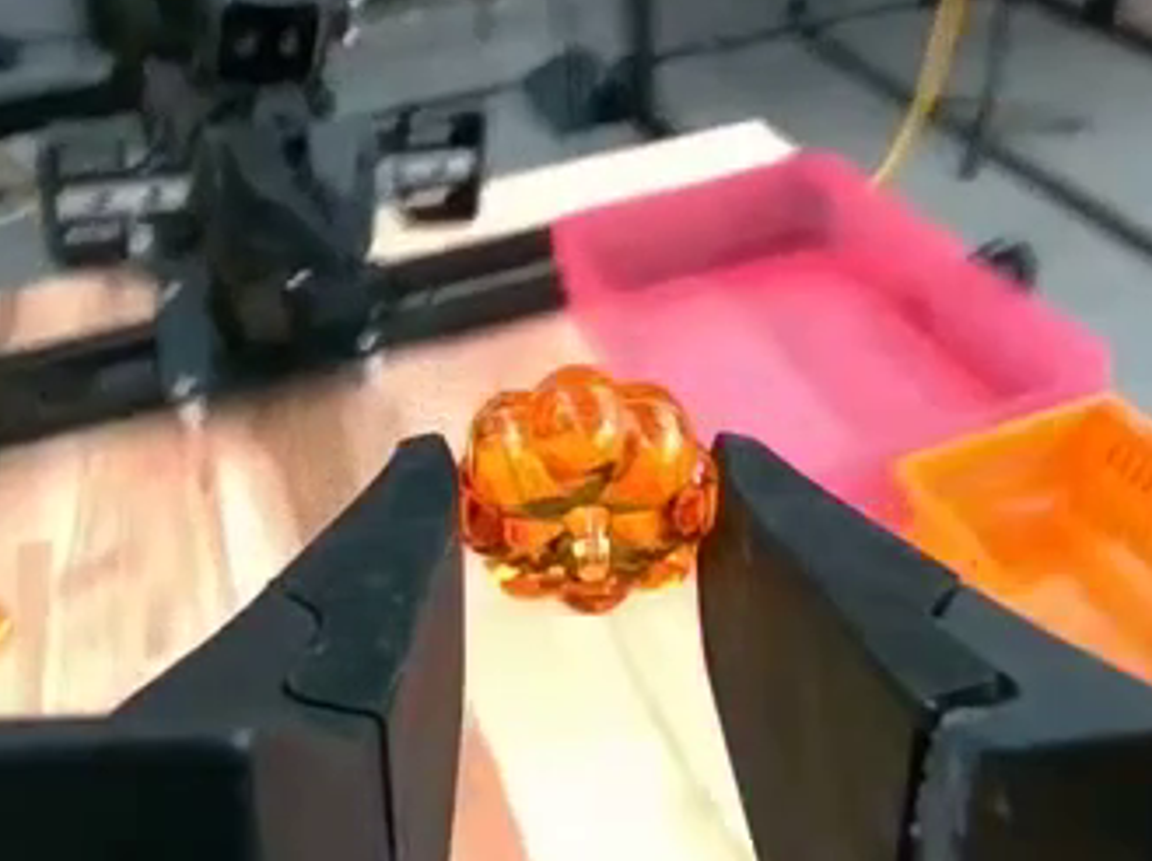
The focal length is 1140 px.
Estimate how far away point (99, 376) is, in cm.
65.6
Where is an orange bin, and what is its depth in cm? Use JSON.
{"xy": [1076, 516], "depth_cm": 51.3}
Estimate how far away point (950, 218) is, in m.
2.380
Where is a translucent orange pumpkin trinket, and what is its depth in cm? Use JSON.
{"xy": [586, 470], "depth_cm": 9.6}
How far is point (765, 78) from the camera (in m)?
3.086
